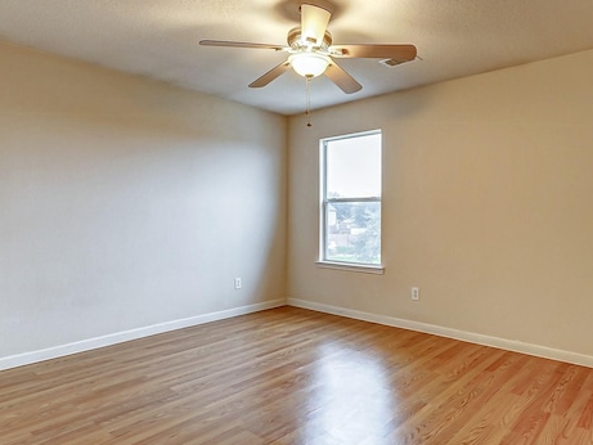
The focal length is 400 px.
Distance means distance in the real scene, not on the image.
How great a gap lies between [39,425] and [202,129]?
289cm

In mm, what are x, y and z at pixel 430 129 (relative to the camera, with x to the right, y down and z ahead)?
(1299, -904, 3795)

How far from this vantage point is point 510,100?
10.7ft

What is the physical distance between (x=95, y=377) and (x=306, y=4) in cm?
281

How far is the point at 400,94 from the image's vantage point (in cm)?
400

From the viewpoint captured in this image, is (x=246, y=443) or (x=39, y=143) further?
(x=39, y=143)

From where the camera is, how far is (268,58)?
10.8 feet

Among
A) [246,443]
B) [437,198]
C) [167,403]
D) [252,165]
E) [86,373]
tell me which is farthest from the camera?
[252,165]

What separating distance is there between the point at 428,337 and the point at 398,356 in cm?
63

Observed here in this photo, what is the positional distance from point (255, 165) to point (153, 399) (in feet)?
9.43

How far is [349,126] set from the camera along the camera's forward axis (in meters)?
4.47

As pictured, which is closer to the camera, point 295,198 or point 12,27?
point 12,27

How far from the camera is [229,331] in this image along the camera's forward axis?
4034 millimetres

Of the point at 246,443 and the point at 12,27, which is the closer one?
the point at 246,443

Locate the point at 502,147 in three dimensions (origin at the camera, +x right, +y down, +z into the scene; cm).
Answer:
(177, -65, 332)

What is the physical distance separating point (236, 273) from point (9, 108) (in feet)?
8.18

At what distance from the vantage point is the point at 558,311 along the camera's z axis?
9.95 feet

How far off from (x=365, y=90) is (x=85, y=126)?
8.37 ft

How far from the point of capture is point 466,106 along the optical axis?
11.6 feet

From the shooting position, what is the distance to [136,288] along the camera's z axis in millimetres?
3869

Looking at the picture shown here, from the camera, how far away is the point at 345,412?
2339 millimetres

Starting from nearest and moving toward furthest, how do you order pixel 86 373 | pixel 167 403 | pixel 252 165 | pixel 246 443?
1. pixel 246 443
2. pixel 167 403
3. pixel 86 373
4. pixel 252 165

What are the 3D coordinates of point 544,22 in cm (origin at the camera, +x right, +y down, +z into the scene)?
(162, -131, 248)
